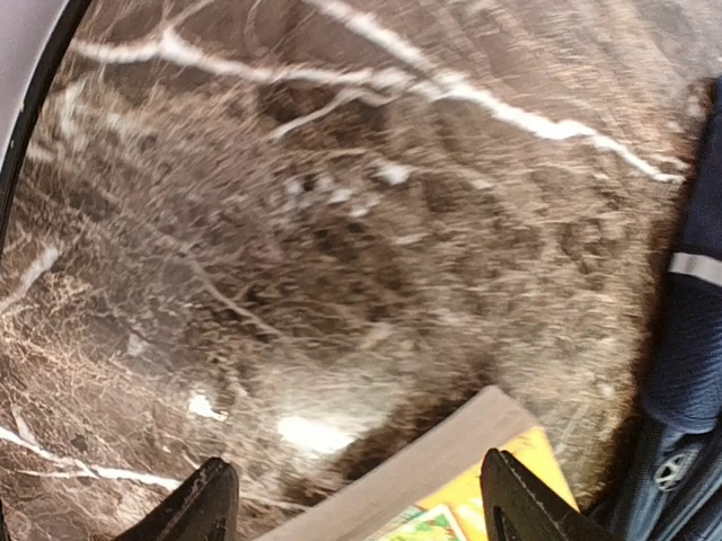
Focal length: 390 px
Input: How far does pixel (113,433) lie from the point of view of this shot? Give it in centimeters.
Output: Approx. 12.1 cm.
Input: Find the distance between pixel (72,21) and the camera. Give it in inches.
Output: Approx. 3.7 in.
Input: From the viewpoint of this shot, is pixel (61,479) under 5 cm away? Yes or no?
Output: No.
